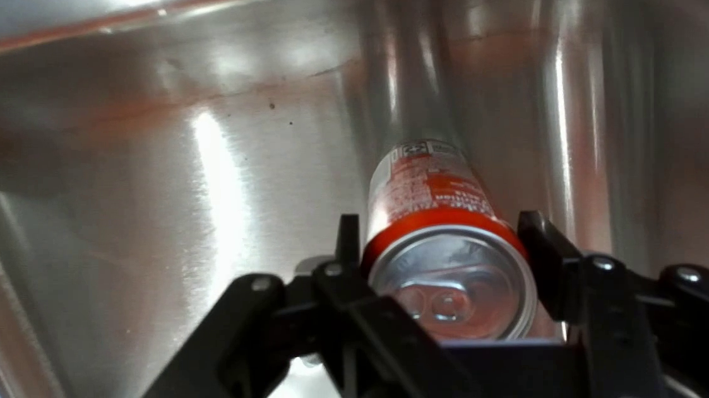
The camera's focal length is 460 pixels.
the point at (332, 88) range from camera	233 mm.
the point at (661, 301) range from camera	116 mm.
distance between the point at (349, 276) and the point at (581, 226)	160 mm.
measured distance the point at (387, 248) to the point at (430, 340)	49 mm.
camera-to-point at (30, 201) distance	271 mm.
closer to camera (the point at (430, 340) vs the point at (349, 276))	The point at (430, 340).
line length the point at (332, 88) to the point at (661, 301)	168 mm.
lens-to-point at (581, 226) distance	233 mm.
